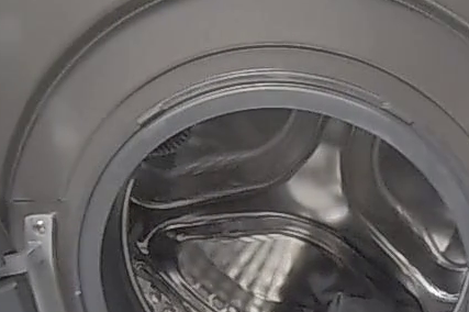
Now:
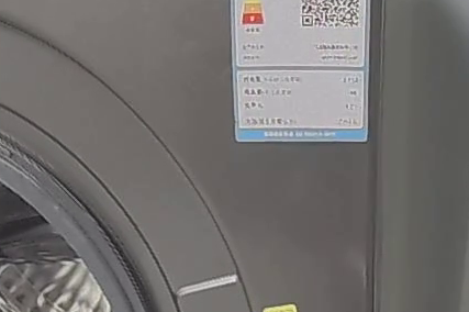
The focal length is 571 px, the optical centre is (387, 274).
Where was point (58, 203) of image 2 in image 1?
[446, 166]
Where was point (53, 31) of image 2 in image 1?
out of view
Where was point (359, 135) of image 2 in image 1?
out of view
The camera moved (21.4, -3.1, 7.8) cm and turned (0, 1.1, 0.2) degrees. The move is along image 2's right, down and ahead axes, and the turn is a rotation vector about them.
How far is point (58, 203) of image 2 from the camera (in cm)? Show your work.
In image 1: (446, 166)
Lens distortion: too large to triangulate
Estimated depth: about 29.2 cm
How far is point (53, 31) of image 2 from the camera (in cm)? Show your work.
In image 1: out of view, so can't triangulate
Estimated depth: about 25.0 cm
